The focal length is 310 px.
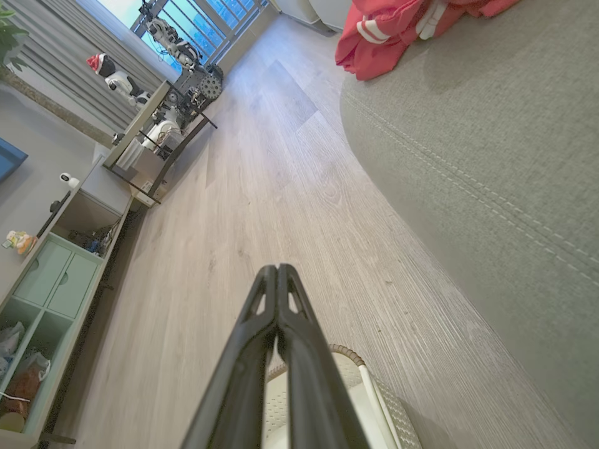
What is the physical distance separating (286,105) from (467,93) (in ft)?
4.78

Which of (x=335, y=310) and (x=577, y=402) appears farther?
(x=335, y=310)

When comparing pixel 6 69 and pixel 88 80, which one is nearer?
pixel 6 69

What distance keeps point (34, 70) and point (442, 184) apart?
4.04 metres

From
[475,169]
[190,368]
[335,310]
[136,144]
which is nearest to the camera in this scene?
[475,169]

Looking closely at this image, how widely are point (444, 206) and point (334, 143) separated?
87.4 cm

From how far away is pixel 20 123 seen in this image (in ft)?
7.84

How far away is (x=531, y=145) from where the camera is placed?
0.636ft

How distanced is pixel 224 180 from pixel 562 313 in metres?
1.56

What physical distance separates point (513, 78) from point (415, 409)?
0.47 meters

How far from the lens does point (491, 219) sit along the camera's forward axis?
7.92 inches

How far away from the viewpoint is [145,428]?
3.018 ft

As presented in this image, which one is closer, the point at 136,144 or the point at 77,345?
the point at 77,345

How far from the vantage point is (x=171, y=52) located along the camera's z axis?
2.87m

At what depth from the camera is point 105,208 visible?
2.07 meters

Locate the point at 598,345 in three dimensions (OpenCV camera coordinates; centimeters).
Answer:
(14.1, 5.7, 15.3)

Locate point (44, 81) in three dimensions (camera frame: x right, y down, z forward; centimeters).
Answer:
(-250.3, -141.2, 284.2)

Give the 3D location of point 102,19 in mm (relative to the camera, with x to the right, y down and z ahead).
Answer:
(-1941, -2031, 2891)

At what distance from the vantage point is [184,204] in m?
1.86

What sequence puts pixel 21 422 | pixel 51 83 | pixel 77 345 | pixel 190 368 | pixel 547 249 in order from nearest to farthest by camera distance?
pixel 547 249, pixel 190 368, pixel 21 422, pixel 77 345, pixel 51 83

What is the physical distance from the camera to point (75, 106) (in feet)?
9.63

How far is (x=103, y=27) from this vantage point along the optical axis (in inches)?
114.55

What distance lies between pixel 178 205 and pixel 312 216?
4.301 feet
